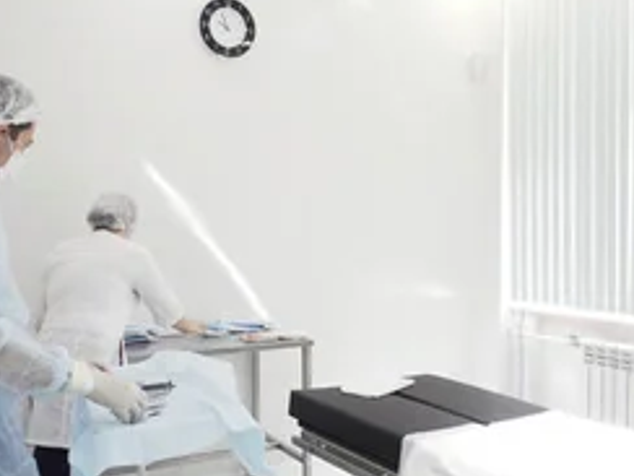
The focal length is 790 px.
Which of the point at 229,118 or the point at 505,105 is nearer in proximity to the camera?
the point at 229,118

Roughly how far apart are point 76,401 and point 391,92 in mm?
2904

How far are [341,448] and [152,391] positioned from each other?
604mm

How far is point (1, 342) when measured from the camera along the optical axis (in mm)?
1463

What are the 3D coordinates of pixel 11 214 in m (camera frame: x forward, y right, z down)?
(3.34, -1.30, -0.10)

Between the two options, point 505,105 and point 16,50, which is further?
point 505,105

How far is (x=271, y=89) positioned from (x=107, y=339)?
5.83 ft

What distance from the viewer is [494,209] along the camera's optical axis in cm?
472

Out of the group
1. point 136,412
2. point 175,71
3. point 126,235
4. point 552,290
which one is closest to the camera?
point 136,412

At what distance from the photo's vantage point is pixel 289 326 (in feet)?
13.4

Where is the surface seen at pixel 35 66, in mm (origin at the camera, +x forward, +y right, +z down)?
(3377, -1207, -731)

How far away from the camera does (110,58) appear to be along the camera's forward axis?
3.56 m

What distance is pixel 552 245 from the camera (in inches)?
173

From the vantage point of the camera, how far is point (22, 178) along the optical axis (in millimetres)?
3325

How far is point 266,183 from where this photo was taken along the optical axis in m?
3.98

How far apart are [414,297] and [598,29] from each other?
169cm

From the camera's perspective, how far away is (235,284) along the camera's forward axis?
3902 millimetres

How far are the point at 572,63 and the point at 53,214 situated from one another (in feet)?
8.94

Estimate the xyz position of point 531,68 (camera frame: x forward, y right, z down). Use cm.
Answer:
(445, 119, -94)

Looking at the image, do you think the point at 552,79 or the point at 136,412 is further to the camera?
the point at 552,79

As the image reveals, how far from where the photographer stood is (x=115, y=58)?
357 centimetres

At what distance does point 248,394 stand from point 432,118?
6.12 feet

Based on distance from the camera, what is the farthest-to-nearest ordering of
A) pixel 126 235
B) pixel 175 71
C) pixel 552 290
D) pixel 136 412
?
1. pixel 552 290
2. pixel 175 71
3. pixel 126 235
4. pixel 136 412
